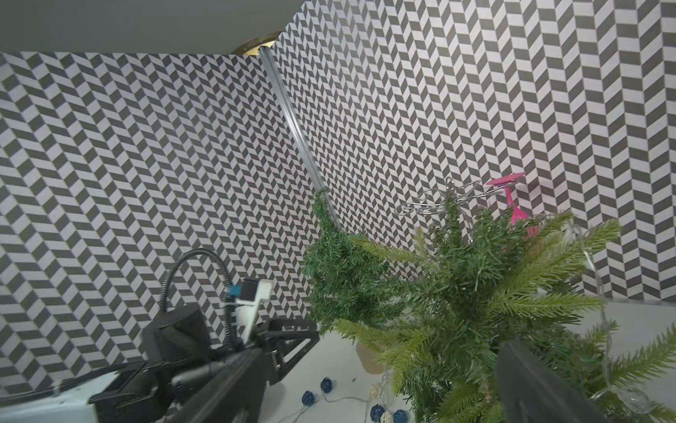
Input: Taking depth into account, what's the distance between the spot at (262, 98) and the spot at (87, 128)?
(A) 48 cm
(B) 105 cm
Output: A
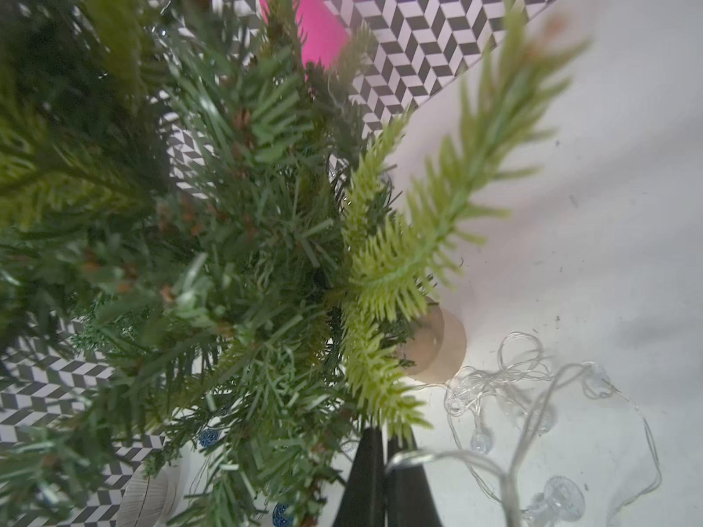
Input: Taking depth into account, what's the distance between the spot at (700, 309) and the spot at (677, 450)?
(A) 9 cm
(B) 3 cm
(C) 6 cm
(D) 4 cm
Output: A
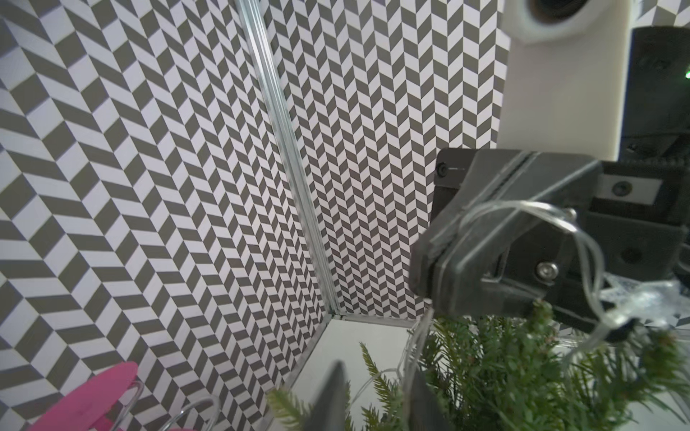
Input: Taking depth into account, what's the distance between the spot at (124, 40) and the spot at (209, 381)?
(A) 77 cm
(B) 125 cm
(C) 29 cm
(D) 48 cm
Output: D
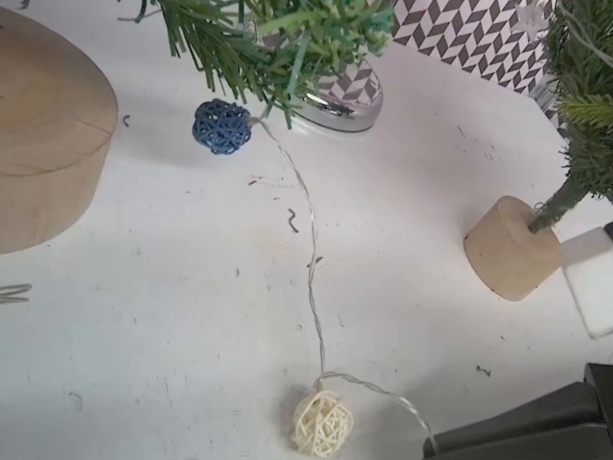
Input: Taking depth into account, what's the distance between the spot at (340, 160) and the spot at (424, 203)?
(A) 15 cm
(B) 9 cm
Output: B
